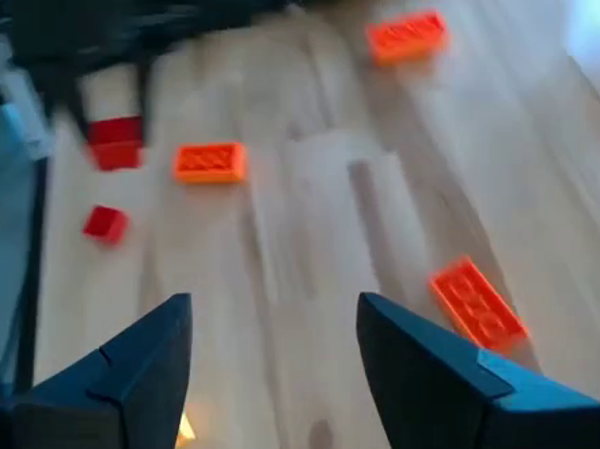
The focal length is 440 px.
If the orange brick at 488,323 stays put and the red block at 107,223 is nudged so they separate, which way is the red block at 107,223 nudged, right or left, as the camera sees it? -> Left.
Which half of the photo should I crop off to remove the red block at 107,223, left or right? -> Left.
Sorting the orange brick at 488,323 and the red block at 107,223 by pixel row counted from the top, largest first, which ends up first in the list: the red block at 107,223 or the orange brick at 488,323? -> The orange brick.
